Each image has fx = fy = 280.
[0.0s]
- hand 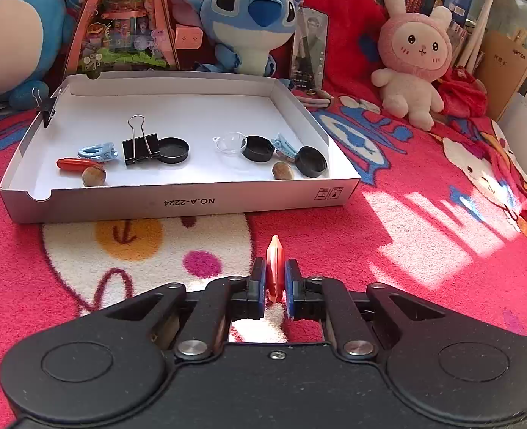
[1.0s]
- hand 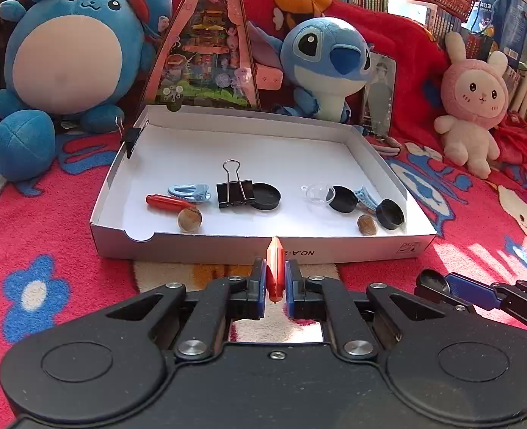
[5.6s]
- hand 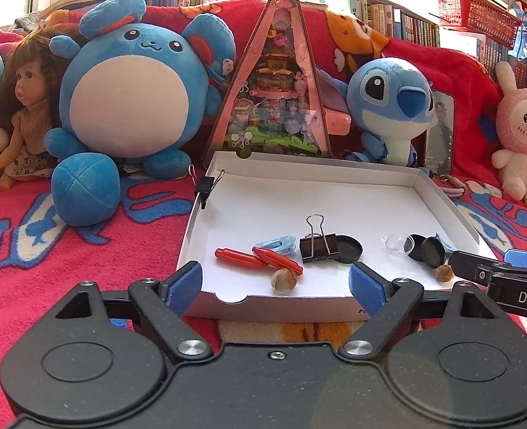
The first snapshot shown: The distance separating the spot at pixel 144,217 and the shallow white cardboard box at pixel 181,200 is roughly 32 mm.
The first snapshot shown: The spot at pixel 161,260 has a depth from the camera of 182 mm.
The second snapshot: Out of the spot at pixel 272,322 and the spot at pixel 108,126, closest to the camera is the spot at pixel 272,322.
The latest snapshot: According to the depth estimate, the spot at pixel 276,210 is 315 mm from the camera.
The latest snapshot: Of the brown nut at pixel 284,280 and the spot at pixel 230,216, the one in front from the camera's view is the brown nut at pixel 284,280.
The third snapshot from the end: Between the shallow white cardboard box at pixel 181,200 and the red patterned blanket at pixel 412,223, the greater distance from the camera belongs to the red patterned blanket.
